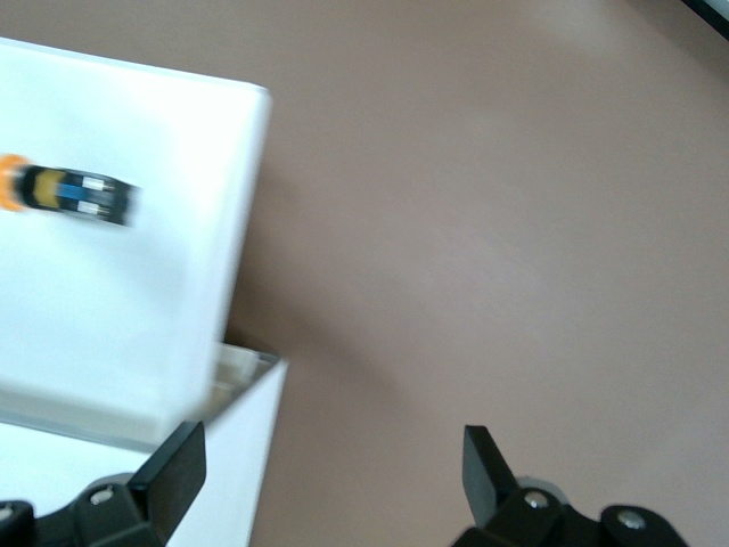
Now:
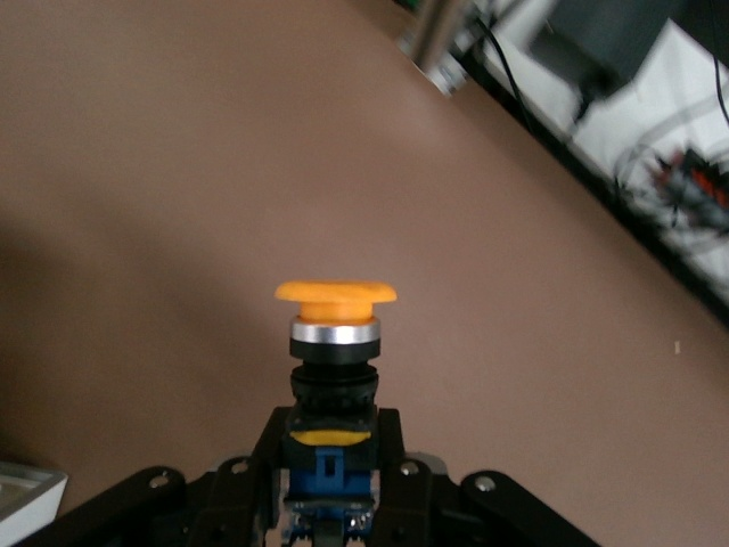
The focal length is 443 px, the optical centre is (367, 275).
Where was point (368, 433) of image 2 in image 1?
moved
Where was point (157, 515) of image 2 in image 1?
on the gripper
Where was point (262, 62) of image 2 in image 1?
out of view
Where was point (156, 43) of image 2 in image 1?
out of view
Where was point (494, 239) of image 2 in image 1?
[663, 133]
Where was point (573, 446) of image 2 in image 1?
out of view
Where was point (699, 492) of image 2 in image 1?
out of view
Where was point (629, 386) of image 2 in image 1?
out of view
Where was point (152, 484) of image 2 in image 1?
on the gripper
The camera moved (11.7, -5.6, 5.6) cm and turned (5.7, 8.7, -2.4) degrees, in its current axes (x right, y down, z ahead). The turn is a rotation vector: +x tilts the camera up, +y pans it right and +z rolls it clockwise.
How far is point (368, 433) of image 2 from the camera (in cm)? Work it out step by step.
Same point in image 1: it moved, so can't triangulate
Depth by eye ≈ 12.6 cm
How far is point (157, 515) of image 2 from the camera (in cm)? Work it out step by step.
Same point in image 1: it moves with the camera, so can't triangulate
Depth by eye ≈ 10.2 cm
